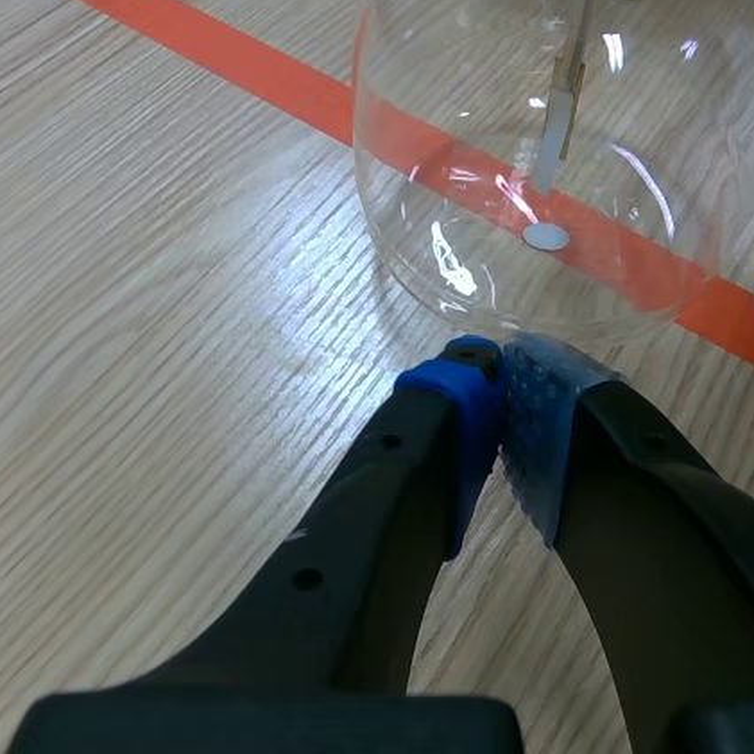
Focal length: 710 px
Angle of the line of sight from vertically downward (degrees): 26 deg
